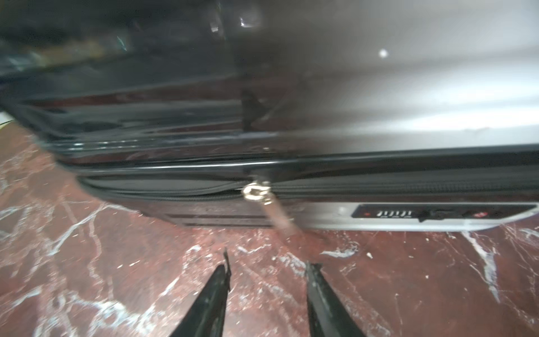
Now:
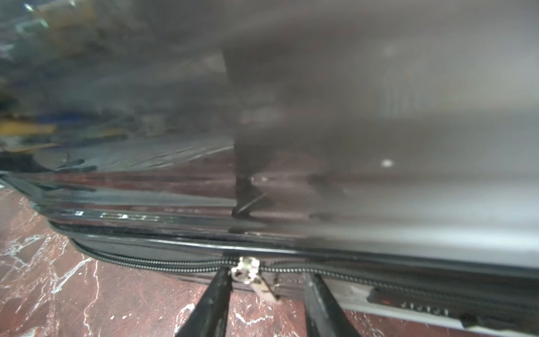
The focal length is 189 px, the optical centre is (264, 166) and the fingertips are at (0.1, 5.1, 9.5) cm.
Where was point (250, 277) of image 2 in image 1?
[262, 194]
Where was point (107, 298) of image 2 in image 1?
[111, 252]
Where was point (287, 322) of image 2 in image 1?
[282, 246]
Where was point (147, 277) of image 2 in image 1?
[148, 230]
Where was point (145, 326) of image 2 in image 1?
[155, 268]
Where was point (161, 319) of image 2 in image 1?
[169, 260]
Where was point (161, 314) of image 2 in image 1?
[169, 256]
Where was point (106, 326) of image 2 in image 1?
[116, 273]
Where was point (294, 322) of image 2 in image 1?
[289, 245]
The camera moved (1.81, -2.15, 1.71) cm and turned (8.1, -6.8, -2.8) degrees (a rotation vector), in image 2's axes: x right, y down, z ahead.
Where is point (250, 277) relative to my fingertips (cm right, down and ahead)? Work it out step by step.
Match in image 1: (262, 194)
Lens distortion: small, but non-square pixels can throw off triangulation
Depth by eye ≈ 7.9 cm
Right of the camera ≈ -0.6 cm
Down from the camera ≈ 4.3 cm
Offset = (right, down, depth) - fingertips = (-0.6, 4.3, 7.9) - (0.1, 5.1, 9.5) = (-0.7, -0.8, -1.6) cm
Between the fingers? maybe
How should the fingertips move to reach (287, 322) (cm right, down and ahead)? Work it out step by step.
Match in image 1: (282, 246)
Lens distortion: small, but non-square pixels can throw off triangulation
Depth by eye ≈ 17.4 cm
Right of the camera ≈ 2.1 cm
Down from the camera ≈ 13.4 cm
Offset = (right, down, depth) - fingertips = (2.1, 13.4, 17.4) - (0.1, 5.1, 9.5) = (2.0, 8.3, 7.9) cm
Between the fingers? no
